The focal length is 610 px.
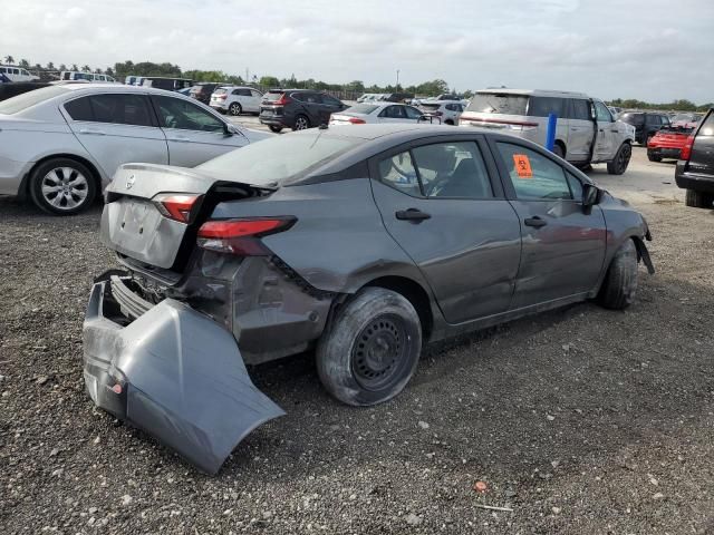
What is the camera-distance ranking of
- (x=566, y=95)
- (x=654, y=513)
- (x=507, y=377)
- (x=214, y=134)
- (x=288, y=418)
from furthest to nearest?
1. (x=566, y=95)
2. (x=214, y=134)
3. (x=507, y=377)
4. (x=288, y=418)
5. (x=654, y=513)

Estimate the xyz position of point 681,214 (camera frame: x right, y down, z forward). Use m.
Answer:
(5.38, -0.88, 10.13)

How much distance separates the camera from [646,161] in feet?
68.4

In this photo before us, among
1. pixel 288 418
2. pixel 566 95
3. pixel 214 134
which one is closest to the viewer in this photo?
pixel 288 418

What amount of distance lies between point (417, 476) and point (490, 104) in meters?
11.7

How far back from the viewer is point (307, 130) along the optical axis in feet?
13.7

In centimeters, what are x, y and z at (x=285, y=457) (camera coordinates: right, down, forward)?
(-34, 91, 292)

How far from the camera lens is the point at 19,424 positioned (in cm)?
306

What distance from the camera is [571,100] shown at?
13711 mm

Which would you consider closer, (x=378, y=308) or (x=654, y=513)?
(x=654, y=513)

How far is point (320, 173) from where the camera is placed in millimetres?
3277

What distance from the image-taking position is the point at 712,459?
307 cm

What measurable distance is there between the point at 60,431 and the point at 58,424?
8 centimetres

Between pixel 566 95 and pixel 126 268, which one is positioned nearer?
pixel 126 268

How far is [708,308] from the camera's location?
5.34m

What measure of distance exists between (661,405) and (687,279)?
10.2ft

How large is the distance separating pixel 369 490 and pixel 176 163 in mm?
6350

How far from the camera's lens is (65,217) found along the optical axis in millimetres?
7285

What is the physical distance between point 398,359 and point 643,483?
1.36m

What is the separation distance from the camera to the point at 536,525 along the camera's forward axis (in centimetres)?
256

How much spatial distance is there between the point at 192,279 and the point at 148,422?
0.69m

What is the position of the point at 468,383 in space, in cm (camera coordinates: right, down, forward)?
(68, 71, 374)

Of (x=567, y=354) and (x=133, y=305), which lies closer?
(x=133, y=305)
